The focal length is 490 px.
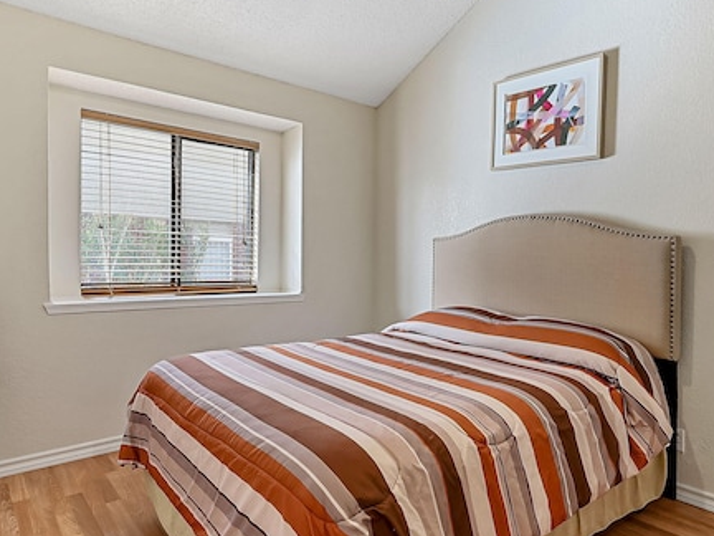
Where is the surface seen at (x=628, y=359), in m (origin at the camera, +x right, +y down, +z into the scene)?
(1.13, 0.38, 1.95)

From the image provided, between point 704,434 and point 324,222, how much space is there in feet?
8.51

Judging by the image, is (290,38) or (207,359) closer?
(207,359)

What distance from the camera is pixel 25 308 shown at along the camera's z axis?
2621 mm

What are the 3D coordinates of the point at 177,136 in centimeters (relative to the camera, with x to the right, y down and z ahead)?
(-114, -85, 328)

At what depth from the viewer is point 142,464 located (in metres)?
2.03

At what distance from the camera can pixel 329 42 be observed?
3.10 meters

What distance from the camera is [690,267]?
2.08 m

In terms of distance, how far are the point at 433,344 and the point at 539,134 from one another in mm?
1300

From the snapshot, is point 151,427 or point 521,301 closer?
point 151,427

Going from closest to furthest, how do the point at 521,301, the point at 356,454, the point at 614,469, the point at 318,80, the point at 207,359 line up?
the point at 356,454
the point at 614,469
the point at 207,359
the point at 521,301
the point at 318,80

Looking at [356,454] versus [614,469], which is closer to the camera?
[356,454]

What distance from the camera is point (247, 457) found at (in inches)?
52.0

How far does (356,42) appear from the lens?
10.3 ft

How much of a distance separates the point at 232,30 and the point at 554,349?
246cm

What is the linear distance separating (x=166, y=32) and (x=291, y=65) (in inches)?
30.0

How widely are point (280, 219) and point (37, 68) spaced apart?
1.67 metres

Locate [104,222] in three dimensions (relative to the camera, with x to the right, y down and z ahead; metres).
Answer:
(-1.47, -0.28, 3.08)

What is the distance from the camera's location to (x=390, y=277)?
3.76 m

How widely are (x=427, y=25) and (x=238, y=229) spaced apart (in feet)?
6.20

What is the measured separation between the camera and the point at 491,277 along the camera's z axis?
2.76 metres

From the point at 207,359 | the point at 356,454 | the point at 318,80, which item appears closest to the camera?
the point at 356,454

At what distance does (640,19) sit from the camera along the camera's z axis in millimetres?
2194
